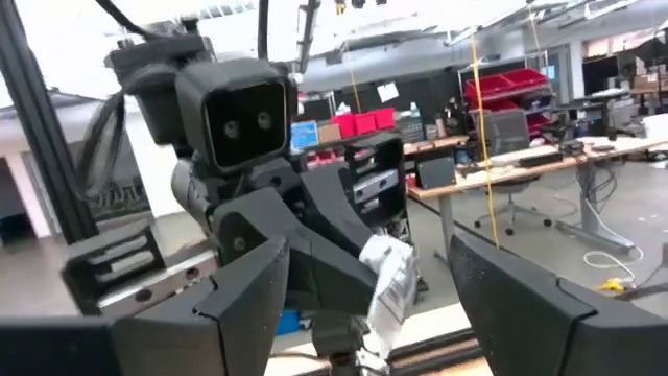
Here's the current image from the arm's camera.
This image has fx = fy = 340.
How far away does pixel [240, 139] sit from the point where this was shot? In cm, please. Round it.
I'd estimate 18 centimetres.
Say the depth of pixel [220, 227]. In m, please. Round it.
Depth: 0.15 metres.
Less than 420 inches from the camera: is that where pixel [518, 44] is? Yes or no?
yes
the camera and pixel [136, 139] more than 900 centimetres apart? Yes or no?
no
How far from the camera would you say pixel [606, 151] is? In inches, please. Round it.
Pixel [606, 151] sits about 90 inches away.
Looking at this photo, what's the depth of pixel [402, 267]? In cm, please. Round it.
12 centimetres or so.
